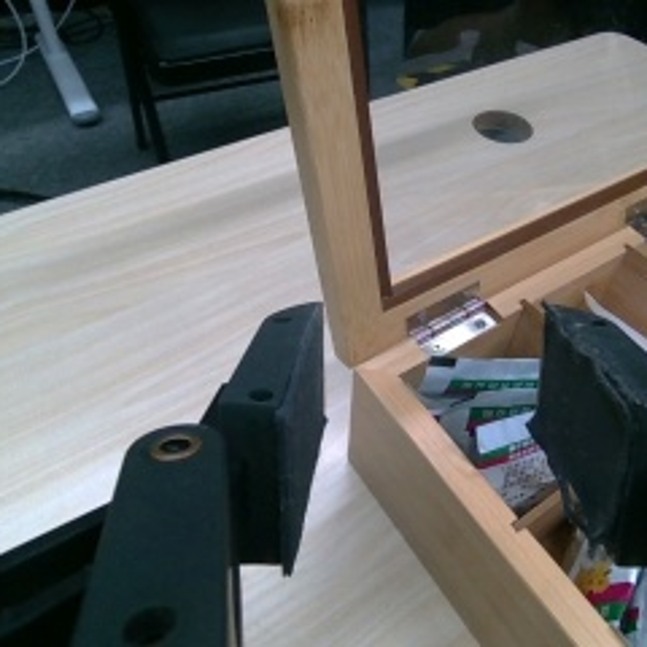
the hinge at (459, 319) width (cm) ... 1.9
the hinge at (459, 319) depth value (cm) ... 24.0
